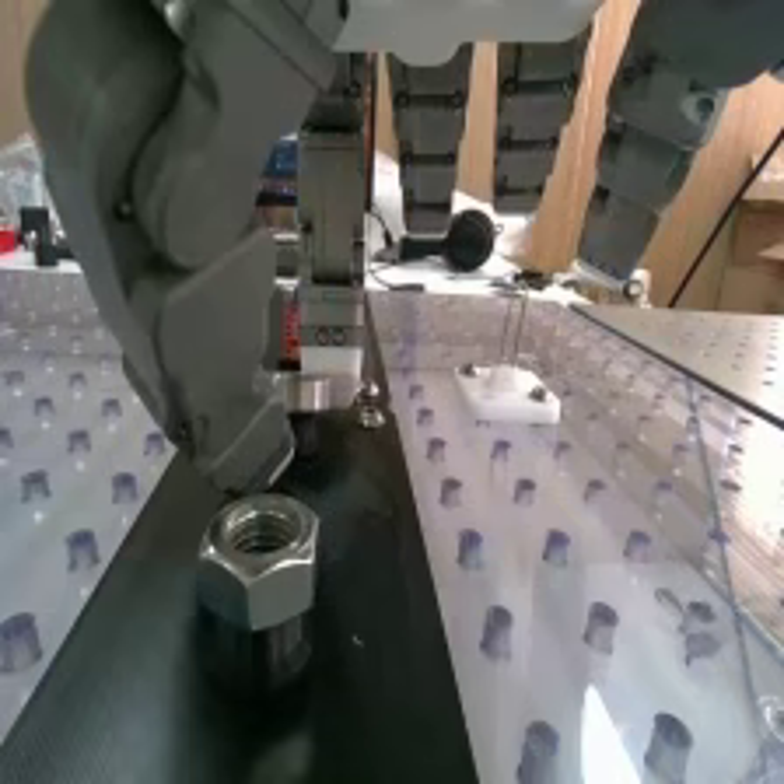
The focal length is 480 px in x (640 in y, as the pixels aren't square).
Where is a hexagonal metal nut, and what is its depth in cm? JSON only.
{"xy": [257, 558], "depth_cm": 7.3}
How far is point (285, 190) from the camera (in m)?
0.965
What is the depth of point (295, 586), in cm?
7.5
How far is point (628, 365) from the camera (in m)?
0.276
